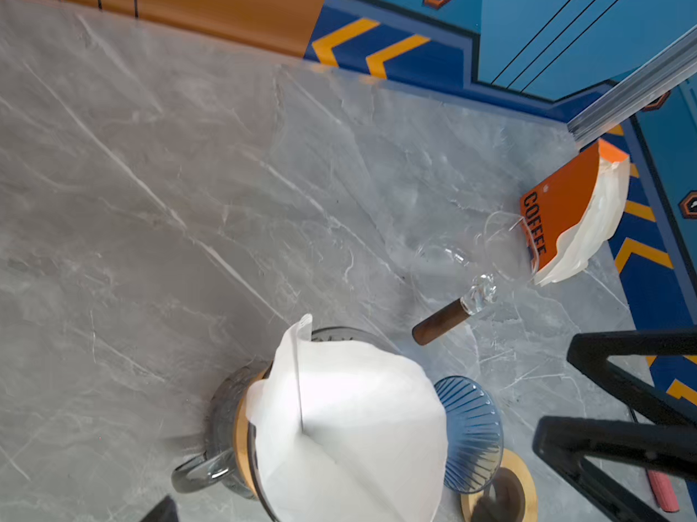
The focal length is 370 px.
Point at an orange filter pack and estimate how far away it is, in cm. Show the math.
Location: (568, 213)
Opposite edges: (549, 176), (601, 245)
Size in pixels = sqrt((601 - 549)**2 + (245 - 176)**2) = 86 px
Physical size ~ 11.6 cm
Depth = focal length * physical size / size in pixels = 370 * 11.6 / 86 = 49.9 cm
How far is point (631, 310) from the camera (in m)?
0.696
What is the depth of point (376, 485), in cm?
20.9
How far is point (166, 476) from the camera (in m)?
0.305
